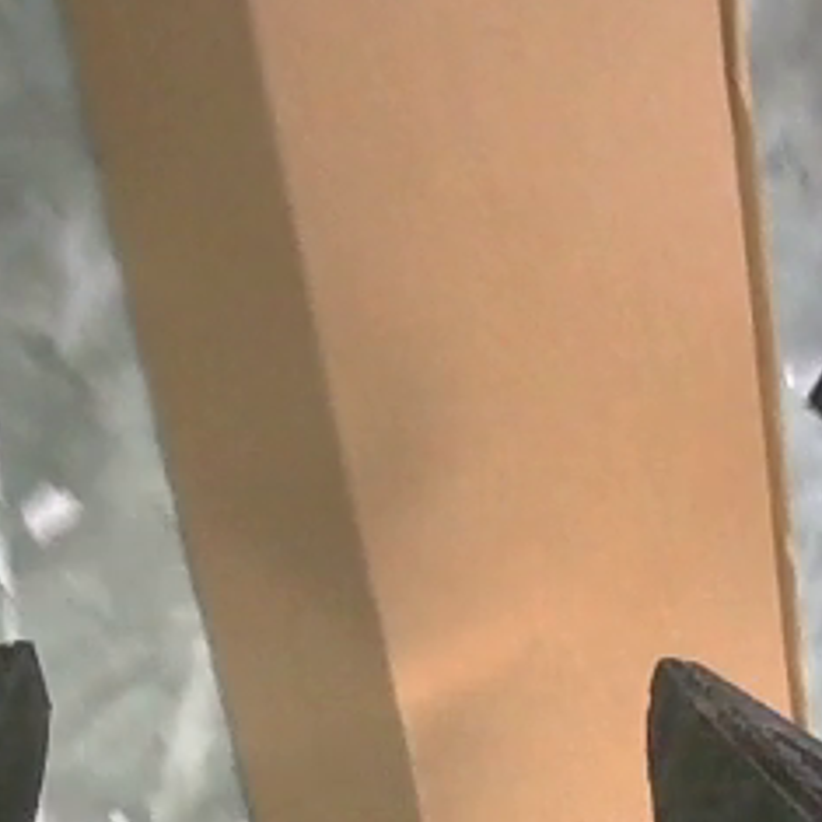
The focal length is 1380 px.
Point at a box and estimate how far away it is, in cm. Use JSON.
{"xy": [449, 323], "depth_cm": 18.8}
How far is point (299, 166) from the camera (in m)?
0.169
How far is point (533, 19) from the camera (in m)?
0.191
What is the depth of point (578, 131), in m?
0.200
